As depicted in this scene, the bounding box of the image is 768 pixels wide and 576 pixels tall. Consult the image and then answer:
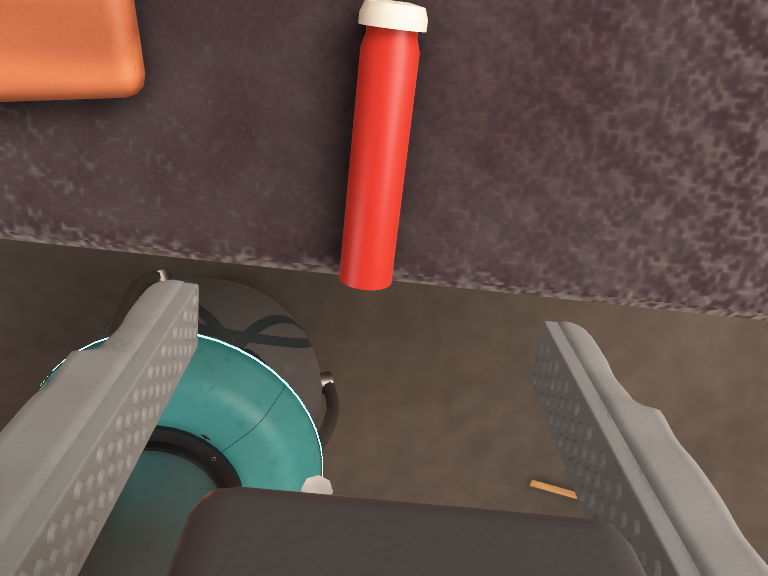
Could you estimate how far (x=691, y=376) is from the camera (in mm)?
1216

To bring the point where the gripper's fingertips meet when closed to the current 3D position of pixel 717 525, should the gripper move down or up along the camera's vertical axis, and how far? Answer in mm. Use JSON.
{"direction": "down", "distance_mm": 24}

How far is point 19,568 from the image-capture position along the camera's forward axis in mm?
81

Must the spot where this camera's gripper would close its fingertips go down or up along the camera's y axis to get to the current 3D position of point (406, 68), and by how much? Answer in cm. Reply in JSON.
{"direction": "up", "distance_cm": 9.0}

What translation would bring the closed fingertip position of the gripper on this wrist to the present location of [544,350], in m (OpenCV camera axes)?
(0.040, 0.003, -0.008)

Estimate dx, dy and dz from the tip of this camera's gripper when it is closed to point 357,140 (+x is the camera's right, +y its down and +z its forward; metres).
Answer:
(-0.006, -0.066, 0.096)

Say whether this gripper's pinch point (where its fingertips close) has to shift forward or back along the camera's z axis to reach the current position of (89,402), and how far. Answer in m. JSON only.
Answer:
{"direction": "back", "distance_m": 0.057}

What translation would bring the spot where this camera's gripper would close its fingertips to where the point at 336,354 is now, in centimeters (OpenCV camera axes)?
(-7.7, 10.2, 102.5)

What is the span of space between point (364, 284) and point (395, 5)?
0.344 ft

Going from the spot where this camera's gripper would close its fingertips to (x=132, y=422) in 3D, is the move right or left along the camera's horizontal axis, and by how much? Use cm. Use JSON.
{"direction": "left", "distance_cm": 3.9}

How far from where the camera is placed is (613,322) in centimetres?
117.6

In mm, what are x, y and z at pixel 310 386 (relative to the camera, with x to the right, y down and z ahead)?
(-102, 137, 972)

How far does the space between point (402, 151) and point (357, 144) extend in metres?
0.017

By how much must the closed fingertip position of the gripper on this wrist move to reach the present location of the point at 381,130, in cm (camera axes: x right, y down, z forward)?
(0.3, -6.9, 9.0)

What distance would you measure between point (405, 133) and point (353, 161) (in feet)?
0.074

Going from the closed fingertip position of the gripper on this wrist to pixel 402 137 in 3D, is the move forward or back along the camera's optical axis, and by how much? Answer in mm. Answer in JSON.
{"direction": "forward", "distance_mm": 95}

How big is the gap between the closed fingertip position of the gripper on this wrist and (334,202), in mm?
133

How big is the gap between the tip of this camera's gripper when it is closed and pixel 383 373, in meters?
1.048

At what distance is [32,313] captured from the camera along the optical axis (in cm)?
115.9

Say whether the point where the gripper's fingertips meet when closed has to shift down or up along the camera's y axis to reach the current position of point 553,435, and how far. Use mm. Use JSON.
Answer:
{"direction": "down", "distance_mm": 21}
